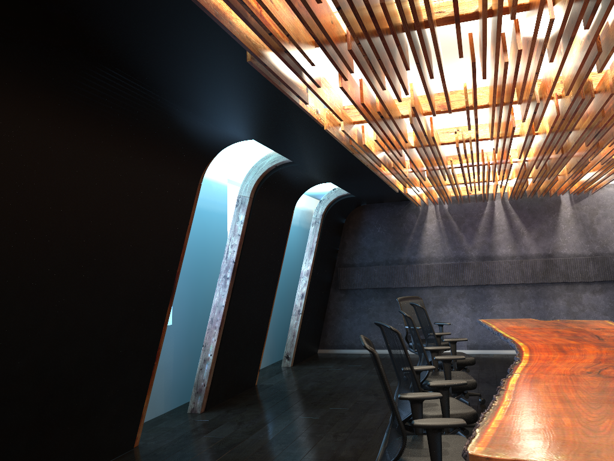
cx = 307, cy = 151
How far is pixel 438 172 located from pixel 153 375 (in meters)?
4.60

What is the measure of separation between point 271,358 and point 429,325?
4606 millimetres

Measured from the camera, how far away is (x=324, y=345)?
36.5ft

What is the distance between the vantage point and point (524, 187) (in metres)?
9.22

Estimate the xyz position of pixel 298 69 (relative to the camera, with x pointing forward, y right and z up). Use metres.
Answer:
(3.46, -0.06, 0.54)

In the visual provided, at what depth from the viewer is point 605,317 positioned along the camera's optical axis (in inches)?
379

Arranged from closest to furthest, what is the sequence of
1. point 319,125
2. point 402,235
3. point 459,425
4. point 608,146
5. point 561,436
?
1. point 561,436
2. point 459,425
3. point 319,125
4. point 608,146
5. point 402,235

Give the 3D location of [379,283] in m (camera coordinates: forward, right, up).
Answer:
(11.00, 1.52, -2.75)

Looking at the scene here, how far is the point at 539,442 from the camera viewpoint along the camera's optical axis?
2.48 metres

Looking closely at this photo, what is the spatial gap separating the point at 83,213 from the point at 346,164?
3.71 m

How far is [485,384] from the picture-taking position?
752cm

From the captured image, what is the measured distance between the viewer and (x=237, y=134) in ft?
17.4

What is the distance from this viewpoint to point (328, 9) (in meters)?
2.97

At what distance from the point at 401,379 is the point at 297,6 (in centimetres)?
318

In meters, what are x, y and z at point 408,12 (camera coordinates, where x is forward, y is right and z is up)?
(2.92, 0.56, 0.77)

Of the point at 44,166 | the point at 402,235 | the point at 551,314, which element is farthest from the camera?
the point at 402,235

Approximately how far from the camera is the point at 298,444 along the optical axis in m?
5.19

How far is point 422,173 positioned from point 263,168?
7.35 feet

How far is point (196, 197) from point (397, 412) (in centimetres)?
336

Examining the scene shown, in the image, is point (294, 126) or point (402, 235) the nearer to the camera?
point (294, 126)

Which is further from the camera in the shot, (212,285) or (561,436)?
(212,285)

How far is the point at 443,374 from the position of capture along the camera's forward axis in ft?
17.6

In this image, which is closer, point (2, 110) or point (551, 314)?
point (2, 110)
